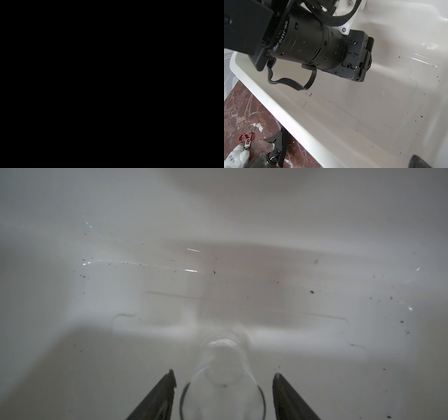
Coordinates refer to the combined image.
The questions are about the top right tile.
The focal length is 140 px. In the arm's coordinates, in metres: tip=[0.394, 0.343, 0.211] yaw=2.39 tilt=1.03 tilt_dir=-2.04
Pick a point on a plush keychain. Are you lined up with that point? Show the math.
Plush keychain: at (233, 163)
Spot straight below the gripper: (347, 161)
Error right in the image ≈ -0.325 m
Error up in the image ≈ 0.001 m
Image right, in the arm's axes = (cos(yaw), sin(yaw)) = (cos(2.39), sin(2.39)) = (-0.731, 0.683)
Image up, in the arm's axes = (-sin(yaw), cos(yaw)) = (-0.683, -0.731)
Move = error right · image right + error up · image up = -0.325 · (-0.731, 0.683) + 0.001 · (-0.683, -0.731) = (0.237, -0.223) m
New position = tip + move = (0.394, 0.343) + (0.237, -0.223) = (0.631, 0.120) m
Length of the move = √(0.237² + (-0.223)²) = 0.325 m
Lined up (within 0.02 m)? 0.325 ≥ 0.02, so no
